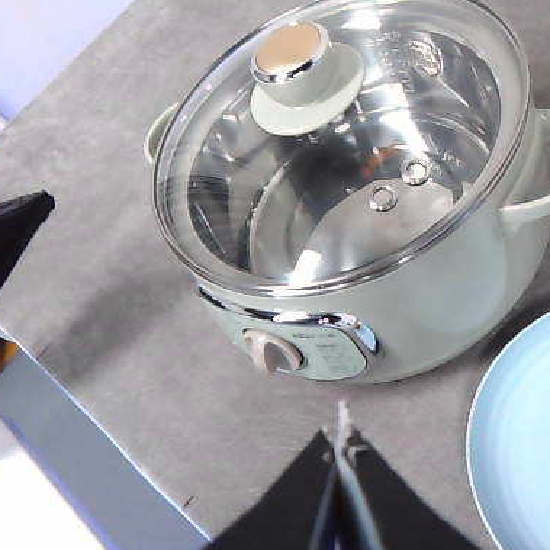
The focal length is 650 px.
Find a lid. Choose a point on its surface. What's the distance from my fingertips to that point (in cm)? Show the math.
Where the fingertips would meet: pixel (338, 444), depth ≈ 13.4 cm
Lid: pixel (346, 135), depth ≈ 48.6 cm
Forward = object depth - fingertip depth = 48.6 - 13.4 = 35.2 cm
Right of the fingertips ≈ 0.5 cm
Down from the fingertips ≈ -16.2 cm
Straight-line distance = sqrt(forward^2 + right^2 + down^2) = sqrt(35.2^2 + 0.5^2 + (-16.2)^2) = 38.8 cm
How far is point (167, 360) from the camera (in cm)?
52.5
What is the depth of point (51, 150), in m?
0.73
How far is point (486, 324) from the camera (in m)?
0.41
